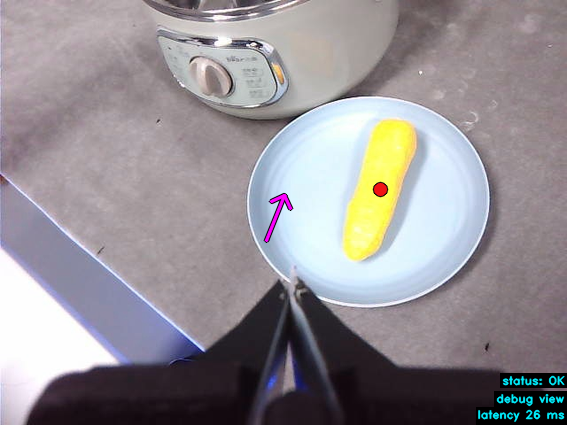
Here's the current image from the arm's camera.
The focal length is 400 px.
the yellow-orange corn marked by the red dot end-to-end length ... 13.1 centimetres
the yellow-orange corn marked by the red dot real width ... 3.6 centimetres
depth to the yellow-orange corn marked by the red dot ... 32.8 centimetres
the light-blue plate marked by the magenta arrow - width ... 20.0 centimetres
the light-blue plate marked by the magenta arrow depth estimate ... 37.0 centimetres
